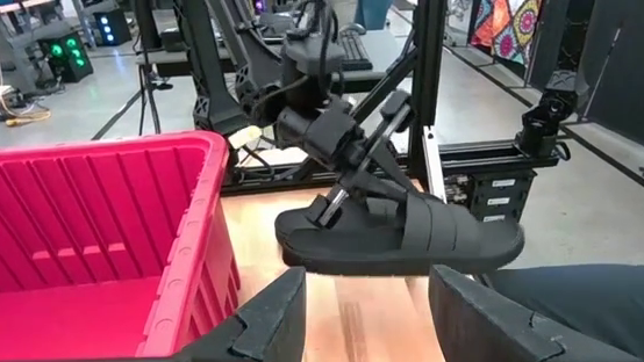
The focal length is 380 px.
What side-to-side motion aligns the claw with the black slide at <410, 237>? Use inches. 2.7 inches to the right
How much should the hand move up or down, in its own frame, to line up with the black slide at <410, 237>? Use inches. 3.9 inches down
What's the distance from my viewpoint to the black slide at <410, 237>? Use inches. 15.2 inches
